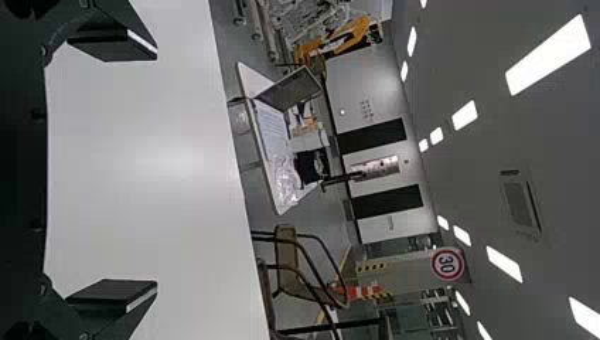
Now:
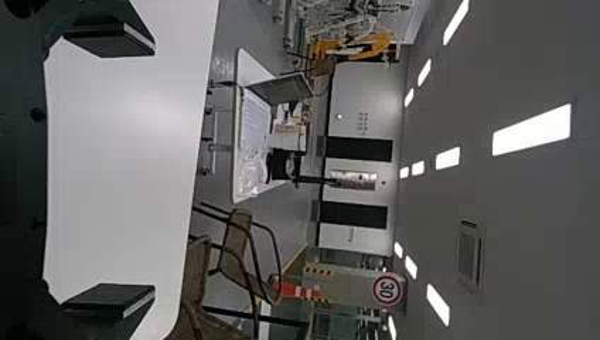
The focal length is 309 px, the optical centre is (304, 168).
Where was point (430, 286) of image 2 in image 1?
[490, 248]
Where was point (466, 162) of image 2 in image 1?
[485, 112]
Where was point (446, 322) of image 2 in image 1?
[519, 279]
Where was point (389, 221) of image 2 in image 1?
[424, 197]
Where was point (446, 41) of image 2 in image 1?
[424, 3]
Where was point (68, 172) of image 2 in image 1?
[127, 207]
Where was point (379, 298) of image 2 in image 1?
[442, 274]
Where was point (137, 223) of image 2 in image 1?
[205, 248]
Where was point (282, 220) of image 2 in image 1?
[320, 227]
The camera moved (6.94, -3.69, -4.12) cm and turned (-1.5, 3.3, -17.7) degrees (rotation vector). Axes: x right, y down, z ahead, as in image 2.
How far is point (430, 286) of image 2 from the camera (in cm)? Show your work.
Same point in image 1: (490, 248)
Lens distortion: small
Without the rotation = (490, 248) rotated by (1.5, -3.3, 17.7) degrees = (435, 285)
Shift in x = 435 - 430 = 5 px, too small to triangulate
Depth ≈ 538.7 cm
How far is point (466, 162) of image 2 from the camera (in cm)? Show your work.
Same point in image 1: (485, 112)
Lens distortion: small
Without the rotation = (485, 112) rotated by (1.5, -3.3, 17.7) degrees = (472, 159)
Shift in x = 472 - 466 = 6 px, too small to triangulate
Depth ≈ 432.7 cm
